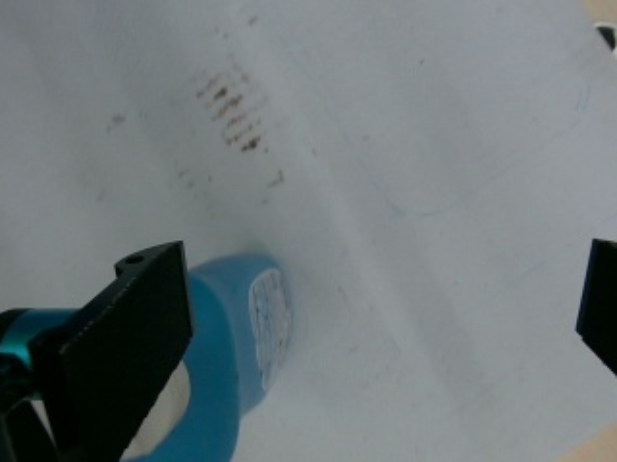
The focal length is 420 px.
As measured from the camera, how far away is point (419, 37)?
0.309 metres

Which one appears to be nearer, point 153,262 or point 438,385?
point 153,262

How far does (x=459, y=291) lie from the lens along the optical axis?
0.983 ft

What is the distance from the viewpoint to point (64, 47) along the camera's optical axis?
33.2cm

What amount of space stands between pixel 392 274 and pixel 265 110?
0.507ft

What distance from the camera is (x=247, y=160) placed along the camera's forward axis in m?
0.317

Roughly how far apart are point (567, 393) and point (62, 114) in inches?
16.93

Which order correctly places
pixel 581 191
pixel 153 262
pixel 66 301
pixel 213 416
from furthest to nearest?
1. pixel 66 301
2. pixel 581 191
3. pixel 213 416
4. pixel 153 262

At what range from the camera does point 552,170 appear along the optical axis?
29.7 centimetres

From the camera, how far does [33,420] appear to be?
0.318 metres

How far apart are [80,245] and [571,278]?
36.6cm

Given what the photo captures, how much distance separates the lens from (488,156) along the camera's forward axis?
30.1 centimetres

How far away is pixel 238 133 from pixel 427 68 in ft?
0.492

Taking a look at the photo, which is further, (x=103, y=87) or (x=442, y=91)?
(x=103, y=87)

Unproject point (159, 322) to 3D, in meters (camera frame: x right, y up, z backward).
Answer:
(-0.030, -0.018, -0.086)

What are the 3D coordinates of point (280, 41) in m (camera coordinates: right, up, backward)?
(-0.021, 0.144, -0.318)

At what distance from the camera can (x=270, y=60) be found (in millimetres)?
318

